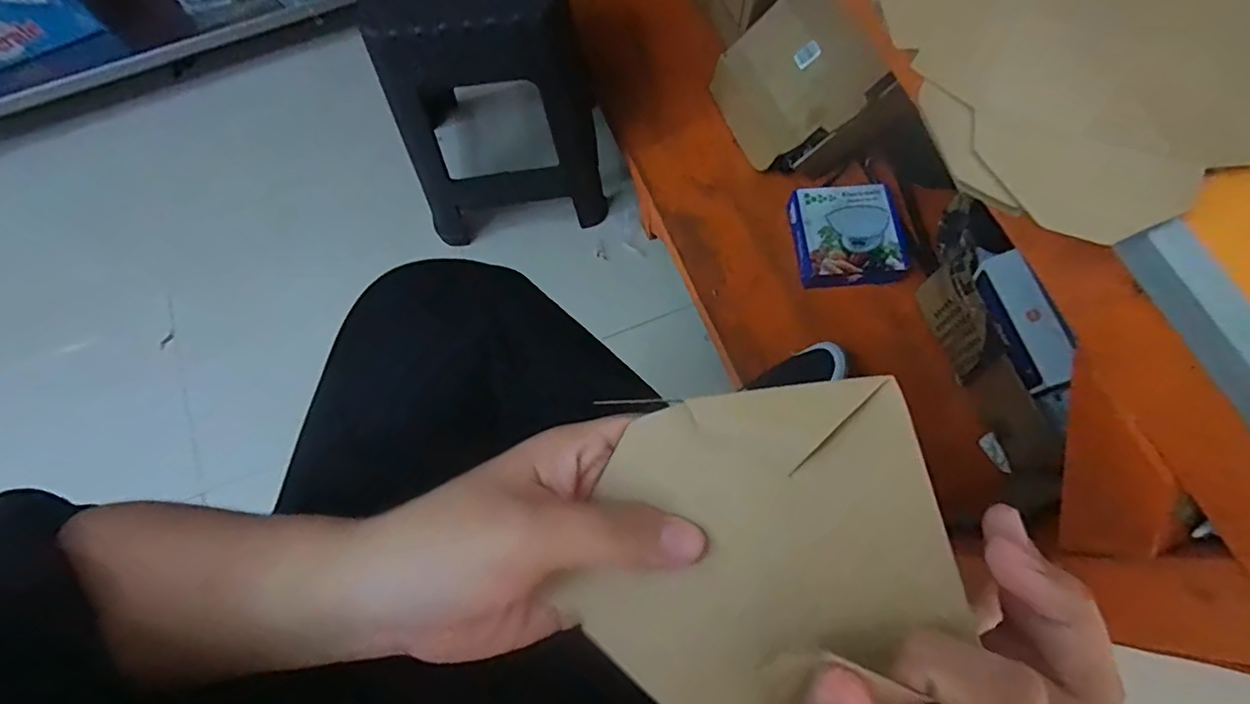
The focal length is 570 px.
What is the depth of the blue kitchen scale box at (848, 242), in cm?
94.2
